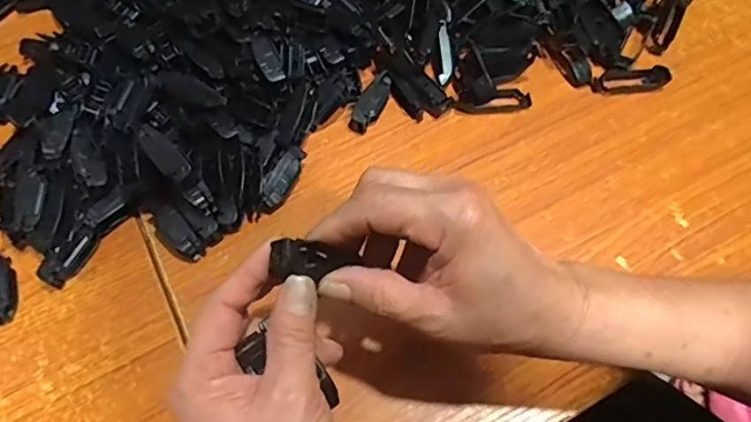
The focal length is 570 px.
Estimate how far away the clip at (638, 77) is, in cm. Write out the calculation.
Endpoints: (591, 84), (672, 77)
Real size: about 6.4 cm
Apparent size = sqrt((672 - 591)^2 + (84 - 77)^2) = 81 px
Depth = focal length * real size / apparent size = 570 * 6.4 / 81 = 45.0 cm
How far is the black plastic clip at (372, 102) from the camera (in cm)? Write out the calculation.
Endpoints: (388, 73), (352, 131)
Real size: about 5.3 cm
Apparent size = sqrt((388 - 352)^2 + (131 - 73)^2) = 68 px
Depth = focal length * real size / apparent size = 570 * 5.3 / 68 = 44.4 cm
